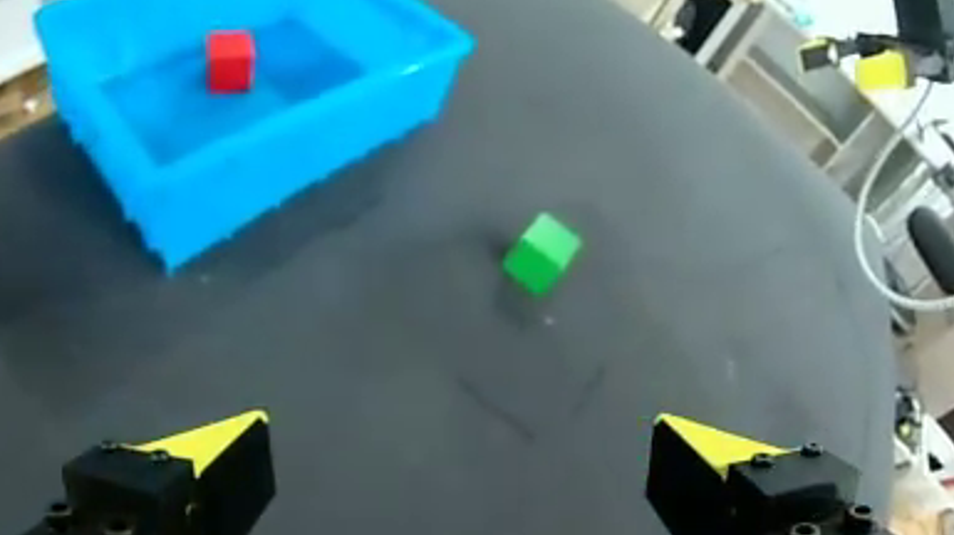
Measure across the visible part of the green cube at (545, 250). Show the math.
Actual span ~ 4.5 cm
Edges: (518, 283), (568, 225)
Apparent span = sqrt((568 - 518)**2 + (283 - 225)**2) = 77 px
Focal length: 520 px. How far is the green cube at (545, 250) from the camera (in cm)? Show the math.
Distance from the camera = focal length * actual span / apparent span = 520 * 4.5 / 77 = 30.4 cm
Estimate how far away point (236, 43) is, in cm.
29.7
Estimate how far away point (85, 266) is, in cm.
20.7
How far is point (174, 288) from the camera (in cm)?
22.1
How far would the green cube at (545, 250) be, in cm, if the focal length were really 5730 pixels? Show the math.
Distance from the camera = focal length * actual span / apparent span = 5730 * 4.5 / 77 = 334.9 cm
